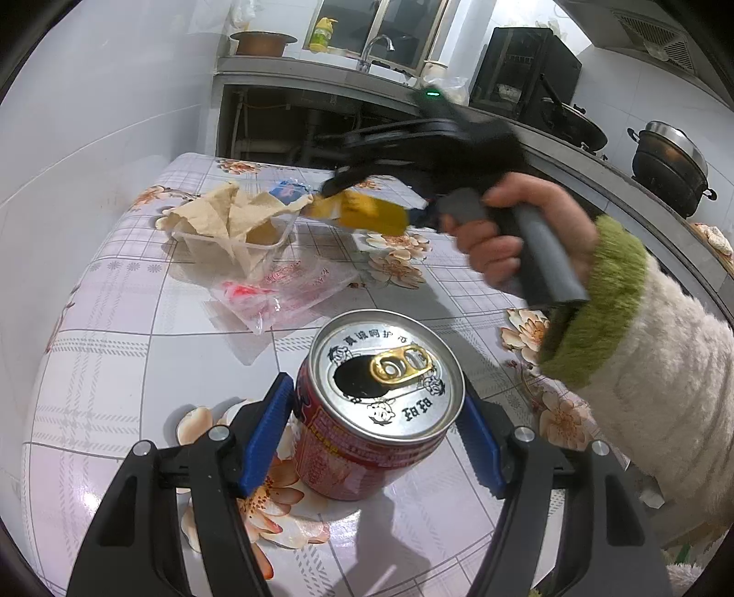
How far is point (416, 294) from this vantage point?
29.9cm

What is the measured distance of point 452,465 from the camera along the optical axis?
161 mm

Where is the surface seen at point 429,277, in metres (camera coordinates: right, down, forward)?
(0.074, -0.038, 0.334)

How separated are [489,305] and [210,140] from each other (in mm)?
1060

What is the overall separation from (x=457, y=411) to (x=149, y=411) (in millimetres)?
172

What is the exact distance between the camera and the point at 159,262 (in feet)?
0.72

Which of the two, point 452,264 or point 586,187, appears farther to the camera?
point 586,187

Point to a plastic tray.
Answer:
(233, 238)

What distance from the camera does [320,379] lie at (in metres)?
0.09

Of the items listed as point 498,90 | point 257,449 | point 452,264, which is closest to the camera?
point 257,449

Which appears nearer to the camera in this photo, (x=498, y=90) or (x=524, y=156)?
(x=524, y=156)

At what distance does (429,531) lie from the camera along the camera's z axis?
0.404ft

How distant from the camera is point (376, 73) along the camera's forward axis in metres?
1.10

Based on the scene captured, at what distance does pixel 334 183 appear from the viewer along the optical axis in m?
0.21

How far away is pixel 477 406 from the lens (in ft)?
0.30

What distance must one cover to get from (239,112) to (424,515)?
152.5 centimetres

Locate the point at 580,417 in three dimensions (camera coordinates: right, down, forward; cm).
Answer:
(22.0, 11.3, 21.6)

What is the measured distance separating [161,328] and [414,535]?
0.22m
